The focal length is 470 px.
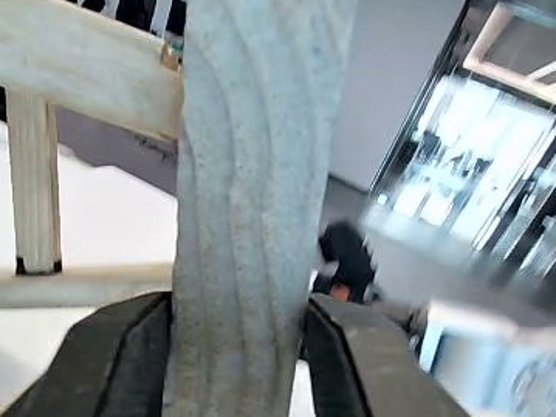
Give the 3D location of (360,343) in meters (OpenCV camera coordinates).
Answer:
(0.012, 0.020, 0.070)

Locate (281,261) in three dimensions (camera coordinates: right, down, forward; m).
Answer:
(0.001, 0.010, 0.090)

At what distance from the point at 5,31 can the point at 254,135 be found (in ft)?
0.261

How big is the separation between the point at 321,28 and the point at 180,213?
0.041 meters

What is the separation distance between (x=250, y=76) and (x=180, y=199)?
0.083 ft

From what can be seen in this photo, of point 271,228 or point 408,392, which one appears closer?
point 408,392

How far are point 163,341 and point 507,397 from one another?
274 millimetres

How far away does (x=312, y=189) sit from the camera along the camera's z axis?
9.0 centimetres

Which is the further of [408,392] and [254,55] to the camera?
[254,55]

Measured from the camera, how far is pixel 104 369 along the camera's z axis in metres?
0.060

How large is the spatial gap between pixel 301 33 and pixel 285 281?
0.147 ft

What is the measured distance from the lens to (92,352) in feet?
0.210

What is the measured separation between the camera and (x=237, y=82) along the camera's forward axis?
0.088m

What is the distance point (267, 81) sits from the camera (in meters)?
0.088

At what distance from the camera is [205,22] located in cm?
8.7

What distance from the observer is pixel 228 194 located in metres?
0.088

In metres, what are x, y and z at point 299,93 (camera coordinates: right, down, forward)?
(0.004, -0.020, 0.089)

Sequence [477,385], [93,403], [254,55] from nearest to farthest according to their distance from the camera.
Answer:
[93,403]
[254,55]
[477,385]

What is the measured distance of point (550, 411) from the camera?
0.282m

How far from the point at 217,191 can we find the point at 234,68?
22mm

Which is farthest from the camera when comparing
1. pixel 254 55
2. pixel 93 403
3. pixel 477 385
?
pixel 477 385

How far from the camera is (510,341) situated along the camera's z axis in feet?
0.959

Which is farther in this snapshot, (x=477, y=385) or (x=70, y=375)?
(x=477, y=385)
